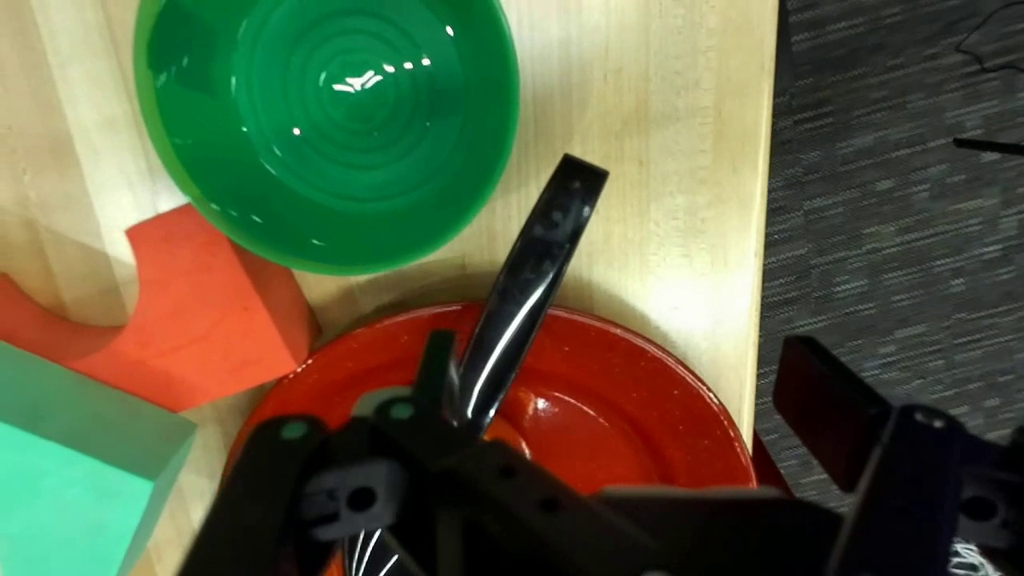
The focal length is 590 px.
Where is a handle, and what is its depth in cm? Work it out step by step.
Pixel: (534, 271)
Edges: (495, 281), (549, 306)
Apparent size = sqrt((549 - 495)^2 + (306 - 281)^2) = 60 px
True size ≈ 2.0 cm
Depth = focal length * true size / apparent size = 590 * 2.0 / 60 = 19.7 cm
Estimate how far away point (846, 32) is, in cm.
118.7
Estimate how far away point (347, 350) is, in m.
0.244
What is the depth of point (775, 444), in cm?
148.7
